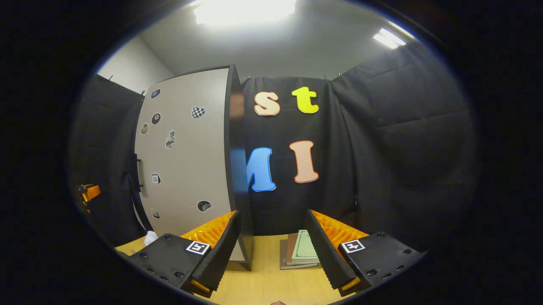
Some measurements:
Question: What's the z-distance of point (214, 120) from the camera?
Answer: approx. 0.374m

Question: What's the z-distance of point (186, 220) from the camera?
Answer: approx. 0.335m

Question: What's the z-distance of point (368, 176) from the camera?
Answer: approx. 0.625m

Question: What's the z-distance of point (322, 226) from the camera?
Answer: approx. 0.104m

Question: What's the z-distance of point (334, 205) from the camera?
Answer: approx. 0.771m

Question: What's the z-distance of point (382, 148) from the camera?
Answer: approx. 0.574m

